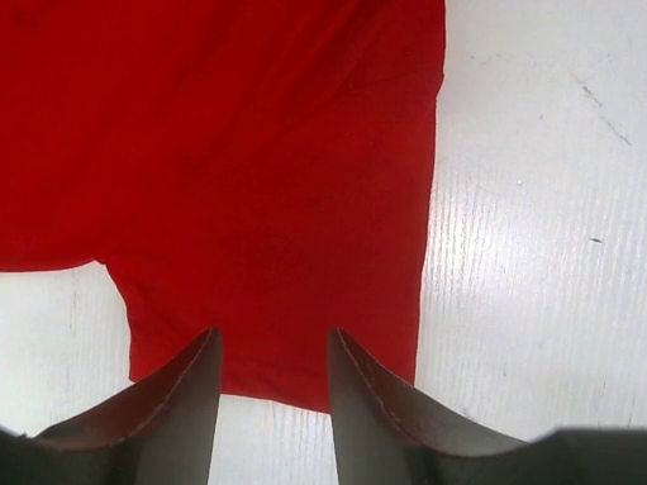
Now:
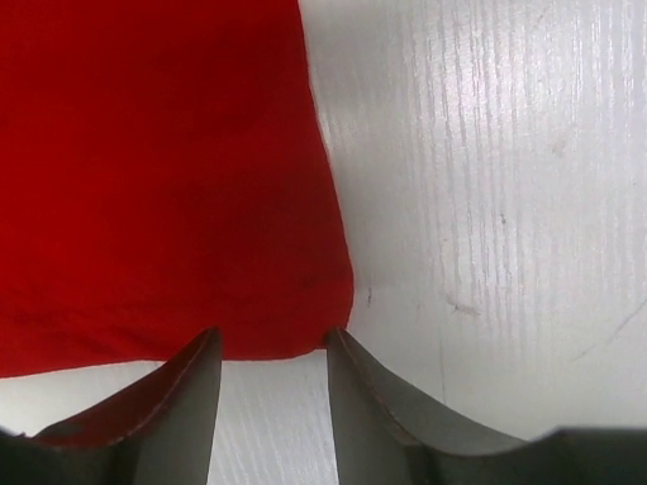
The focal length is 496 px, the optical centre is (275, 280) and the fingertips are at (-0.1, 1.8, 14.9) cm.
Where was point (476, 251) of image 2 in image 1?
[485, 387]
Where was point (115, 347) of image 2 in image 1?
[255, 387]
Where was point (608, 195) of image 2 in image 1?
[561, 376]
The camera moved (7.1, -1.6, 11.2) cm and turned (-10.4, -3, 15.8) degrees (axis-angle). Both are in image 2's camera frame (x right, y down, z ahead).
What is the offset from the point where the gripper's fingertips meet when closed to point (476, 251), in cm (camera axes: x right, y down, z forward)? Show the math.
In image 1: (485, 387)
Lens distortion: small
With the camera's turn undone = (485, 387) rotated by (10.4, 3, -15.8) degrees = (523, 233)
Disparity in x = 523 - 476 = 47 px
Pixels from centre = 523 - 275 = 248 px
Depth = (focal length · move right - pixels from centre · move ahead) / disparity = (496 · 7.1 - 248 · 11.2) / 47 = (3521.6 - 2777.6) / 47 = 744 / 47 = 15.8 cm
Right of the camera = (x - centre x) · depth / focal length = (476 - 275) · 15.8 / 496 = 6.4 cm
Down from the camera = (y - centre y) · depth / focal length = (251 - 280) · 15.8 / 496 = -0.9 cm
Offset = (right, down, depth) - fingertips = (6.4, -0.9, 15.8) - (-0.1, 1.8, 14.9) = (6.5, -2.7, 0.9) cm
If I closed now, would that point be between the fingertips? no
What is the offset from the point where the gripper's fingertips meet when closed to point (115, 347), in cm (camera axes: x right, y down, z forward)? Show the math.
In image 1: (255, 387)
Lens distortion: small
With the camera's turn undone = (255, 387) rotated by (10.4, 3, -15.8) degrees = (298, 294)
Disparity in x = 298 - 115 = 183 px
Pixels from centre = 298 - 275 = 23 px
Depth = (focal length · move right - pixels from centre · move ahead) / disparity = (496 · 7.1 - 23 · 11.2) / 183 = (3521.6 - 257.6) / 183 = 3264 / 183 = 17.8 cm
Right of the camera = (x - centre x) · depth / focal length = (115 - 275) · 17.8 / 496 = -5.7 cm
Down from the camera = (y - centre y) · depth / focal length = (347 - 280) · 17.8 / 496 = 2.4 cm
Offset = (right, down, depth) - fingertips = (-5.7, 2.4, 17.8) - (-0.1, 1.8, 14.9) = (-5.6, 0.6, 2.9) cm
If I closed now, would that point be between the fingertips? no
